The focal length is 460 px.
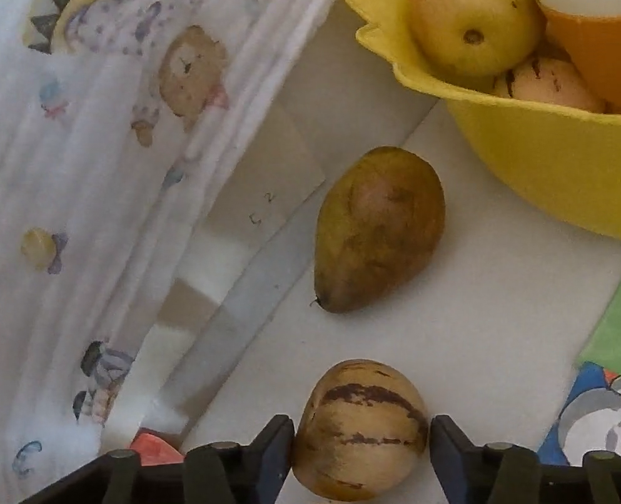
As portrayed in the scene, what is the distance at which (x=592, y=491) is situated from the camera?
63 mm

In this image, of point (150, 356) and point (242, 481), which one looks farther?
point (150, 356)

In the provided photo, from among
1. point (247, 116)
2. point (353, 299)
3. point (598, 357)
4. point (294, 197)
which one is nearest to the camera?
point (598, 357)

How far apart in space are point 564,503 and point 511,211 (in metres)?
0.143

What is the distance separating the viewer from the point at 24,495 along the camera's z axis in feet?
0.468

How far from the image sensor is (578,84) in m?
0.145

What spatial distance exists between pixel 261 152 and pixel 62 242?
9.3cm

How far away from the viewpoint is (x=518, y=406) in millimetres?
146

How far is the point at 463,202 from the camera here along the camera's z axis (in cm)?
20.8

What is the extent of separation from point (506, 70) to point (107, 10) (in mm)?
141

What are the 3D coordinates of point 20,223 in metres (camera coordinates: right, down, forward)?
(-0.094, -0.012, 0.131)

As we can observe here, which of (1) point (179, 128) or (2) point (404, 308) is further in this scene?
(2) point (404, 308)

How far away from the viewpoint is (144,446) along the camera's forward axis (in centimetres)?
20.8

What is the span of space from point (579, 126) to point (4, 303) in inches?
6.90

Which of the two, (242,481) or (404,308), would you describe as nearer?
(242,481)

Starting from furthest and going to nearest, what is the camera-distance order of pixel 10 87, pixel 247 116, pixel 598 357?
pixel 247 116
pixel 598 357
pixel 10 87

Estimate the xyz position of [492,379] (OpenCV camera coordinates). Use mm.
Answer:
(66, 46, 157)

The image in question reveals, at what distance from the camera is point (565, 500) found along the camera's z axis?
0.071m

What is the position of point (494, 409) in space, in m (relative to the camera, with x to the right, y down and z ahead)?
(0.065, 0.055, 0.150)

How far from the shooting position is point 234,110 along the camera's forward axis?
16.2cm

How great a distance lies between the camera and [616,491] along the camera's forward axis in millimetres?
66

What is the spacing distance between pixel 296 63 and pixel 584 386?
6.69 inches

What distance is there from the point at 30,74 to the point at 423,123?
20.1 cm
